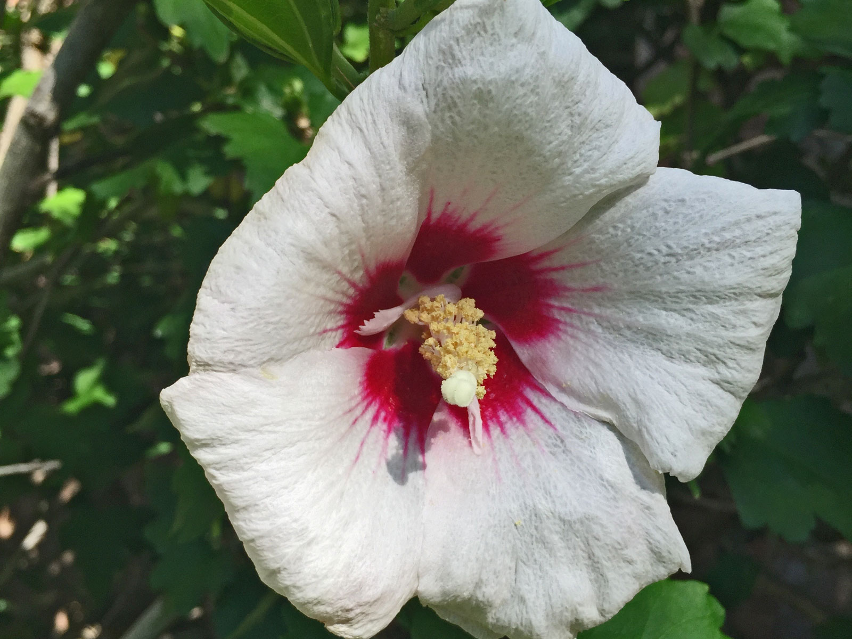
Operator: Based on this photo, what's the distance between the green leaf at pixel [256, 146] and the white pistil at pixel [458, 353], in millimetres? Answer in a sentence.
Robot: Measured point to point, the green leaf at pixel [256, 146] and the white pistil at pixel [458, 353] are 65 mm apart.
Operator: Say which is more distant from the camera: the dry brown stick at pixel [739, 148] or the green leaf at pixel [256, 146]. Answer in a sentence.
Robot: Looking at the dry brown stick at pixel [739, 148] and the green leaf at pixel [256, 146], the one further back is the dry brown stick.
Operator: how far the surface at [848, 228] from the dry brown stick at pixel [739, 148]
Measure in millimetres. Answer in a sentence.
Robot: The distance of the surface at [848, 228] from the dry brown stick at pixel [739, 148] is about 39 mm.
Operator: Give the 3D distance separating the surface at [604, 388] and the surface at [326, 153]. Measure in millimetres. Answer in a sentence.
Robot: The Euclidean distance from the surface at [604, 388] to the surface at [326, 153] measures 59 mm.
